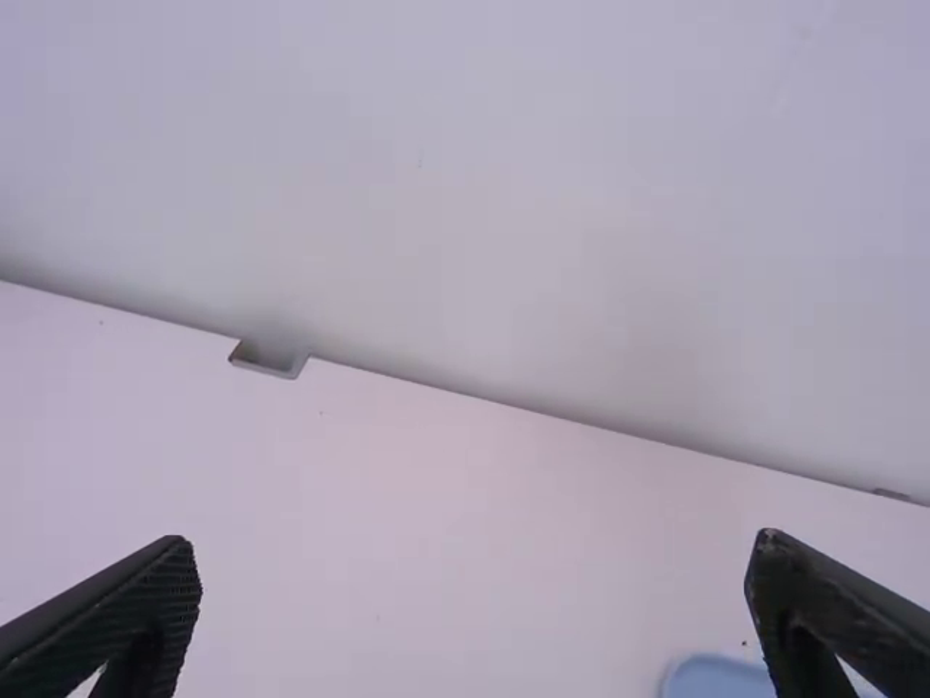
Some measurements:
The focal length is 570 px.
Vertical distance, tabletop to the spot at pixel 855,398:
89 millimeters.
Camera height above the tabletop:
381 millimeters.
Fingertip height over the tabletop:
291 millimeters.
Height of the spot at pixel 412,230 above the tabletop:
143 millimeters.
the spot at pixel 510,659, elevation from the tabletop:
0 millimeters.
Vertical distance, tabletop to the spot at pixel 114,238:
63 millimeters.
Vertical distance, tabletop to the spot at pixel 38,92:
184 millimeters.
